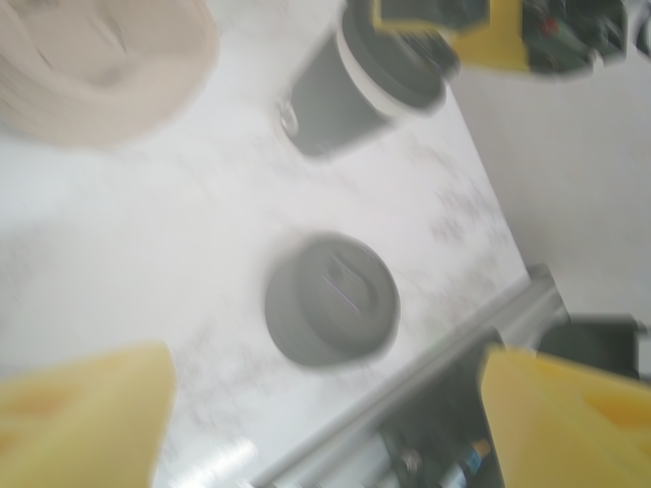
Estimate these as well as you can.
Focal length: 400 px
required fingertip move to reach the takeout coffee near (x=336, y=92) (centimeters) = right 0.3, then up 3.3, then forward 20.5
